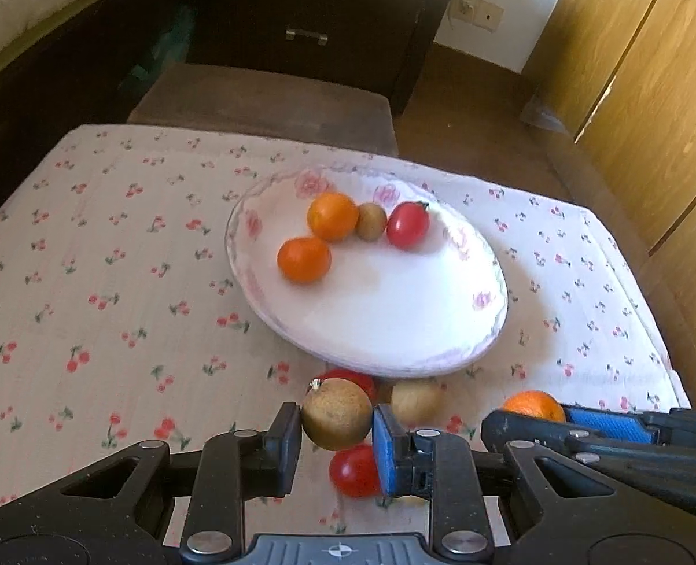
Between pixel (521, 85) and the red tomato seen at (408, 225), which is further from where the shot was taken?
pixel (521, 85)
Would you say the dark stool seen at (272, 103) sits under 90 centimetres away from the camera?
yes
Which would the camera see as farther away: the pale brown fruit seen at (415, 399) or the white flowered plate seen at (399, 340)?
the white flowered plate
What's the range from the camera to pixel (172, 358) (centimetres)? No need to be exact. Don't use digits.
twenty-two centimetres
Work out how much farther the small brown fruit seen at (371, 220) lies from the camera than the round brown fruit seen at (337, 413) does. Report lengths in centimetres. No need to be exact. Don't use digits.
seventeen centimetres
